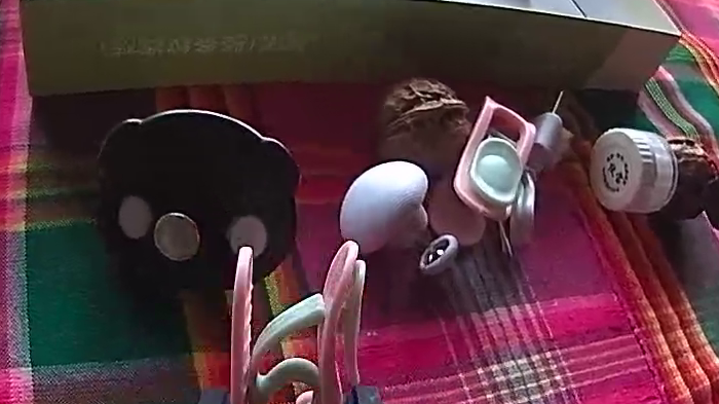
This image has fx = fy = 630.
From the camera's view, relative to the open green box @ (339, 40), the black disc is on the left.
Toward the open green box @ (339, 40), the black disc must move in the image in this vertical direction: up.
